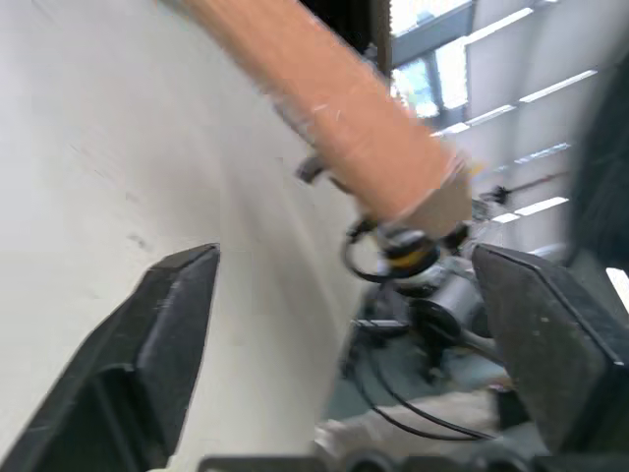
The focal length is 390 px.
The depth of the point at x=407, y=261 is 34.0cm.
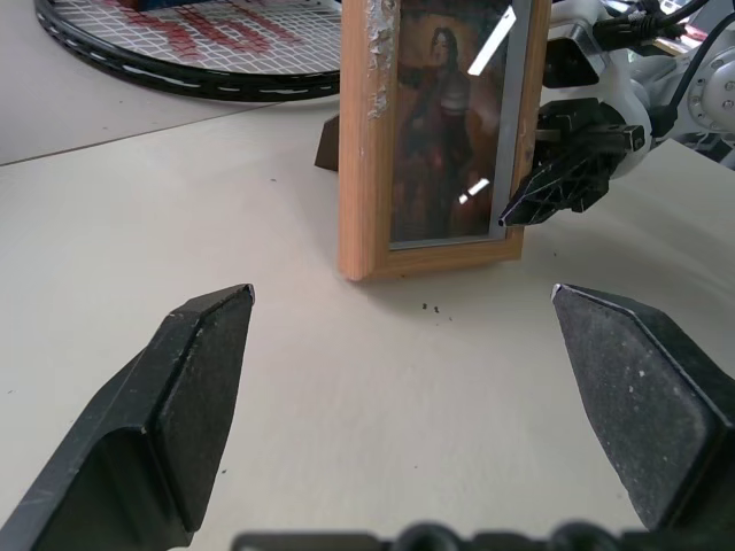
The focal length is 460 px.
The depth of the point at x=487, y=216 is 25.1cm.
